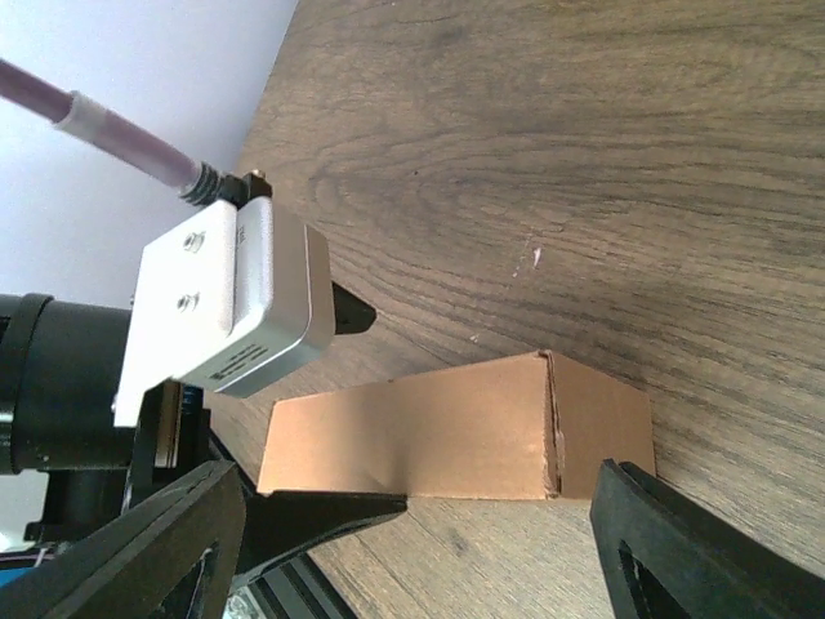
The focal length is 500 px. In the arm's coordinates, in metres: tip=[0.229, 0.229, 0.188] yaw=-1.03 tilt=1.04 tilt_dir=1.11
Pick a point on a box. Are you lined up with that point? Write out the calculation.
Box: pixel (522, 426)
Going straight down, the gripper lands at: (696, 502)
Offset right in the image ≈ -0.026 m
Offset up in the image ≈ 0.024 m
Image right, in the arm's axes = (cos(yaw), sin(yaw)) = (cos(-1.03), sin(-1.03)) = (0.515, -0.857)
Image up, in the arm's axes = (-sin(yaw), cos(yaw)) = (0.857, 0.515)
Move = offset right · image right + offset up · image up = -0.026 · (0.515, -0.857) + 0.024 · (0.857, 0.515) = (0.007, 0.035) m
Goal = tip + move = (0.229, 0.229) + (0.007, 0.035) = (0.236, 0.264) m
Length of the move = √(0.007² + 0.035²) = 0.036 m
Lined up (within 0.02 m)? 0.036 ≥ 0.02, so no
